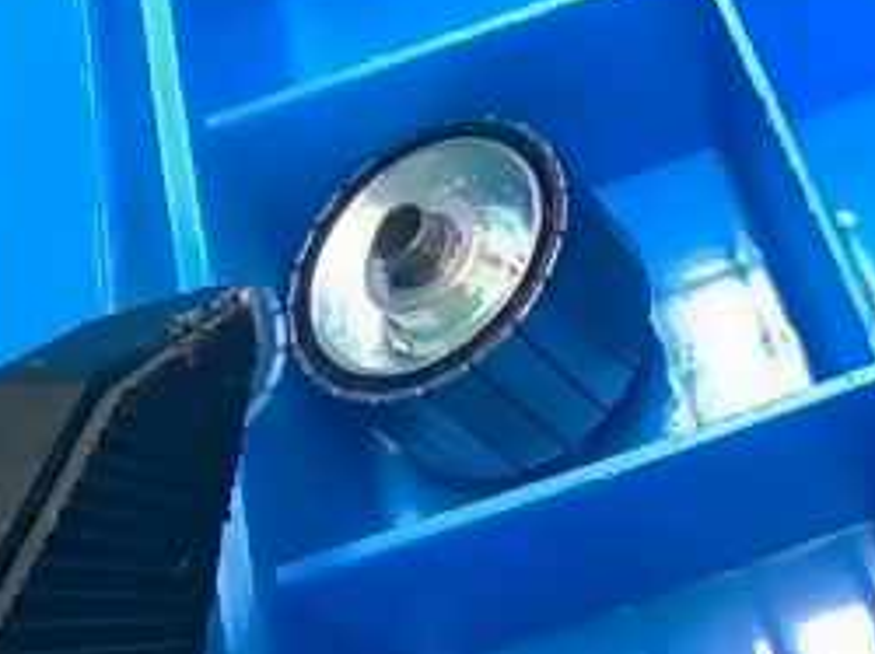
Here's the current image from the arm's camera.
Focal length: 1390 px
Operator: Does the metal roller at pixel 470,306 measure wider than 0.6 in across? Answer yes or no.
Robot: Yes.
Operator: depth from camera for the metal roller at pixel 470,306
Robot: 5.4 in.
